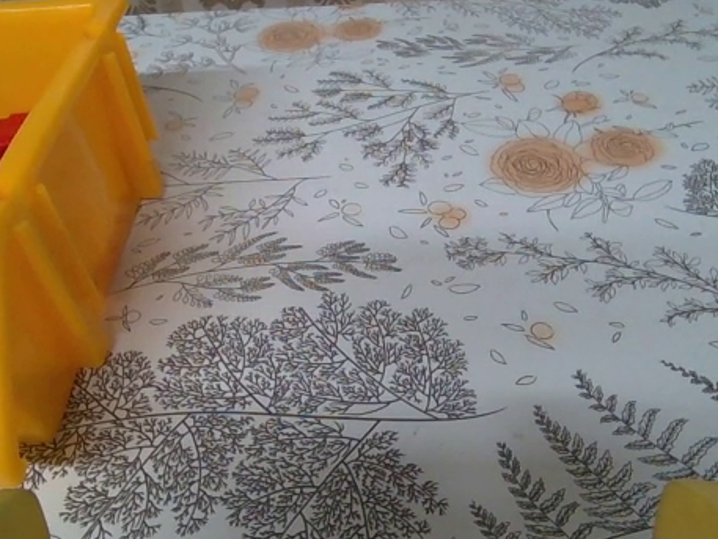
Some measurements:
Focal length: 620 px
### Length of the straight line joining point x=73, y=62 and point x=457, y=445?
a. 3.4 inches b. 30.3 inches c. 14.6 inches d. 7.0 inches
d

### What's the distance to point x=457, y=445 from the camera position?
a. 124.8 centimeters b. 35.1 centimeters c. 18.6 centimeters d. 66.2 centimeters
c

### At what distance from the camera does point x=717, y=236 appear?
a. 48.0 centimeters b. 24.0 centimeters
b

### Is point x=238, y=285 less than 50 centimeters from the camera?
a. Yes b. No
a

